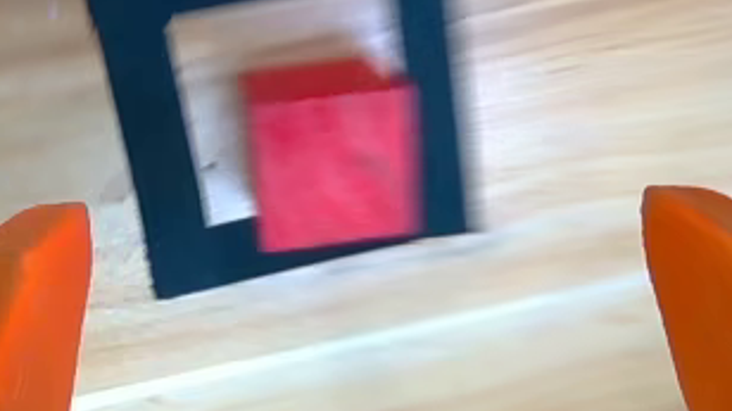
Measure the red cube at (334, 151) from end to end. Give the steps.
Physical size ~ 4.9 cm
Endpoints: (325, 64), (344, 241)
Apparent size = sqrt((344 - 325)**2 + (241 - 64)**2) = 178 px
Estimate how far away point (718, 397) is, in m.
0.12
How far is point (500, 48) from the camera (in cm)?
27.5
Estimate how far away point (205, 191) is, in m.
0.28
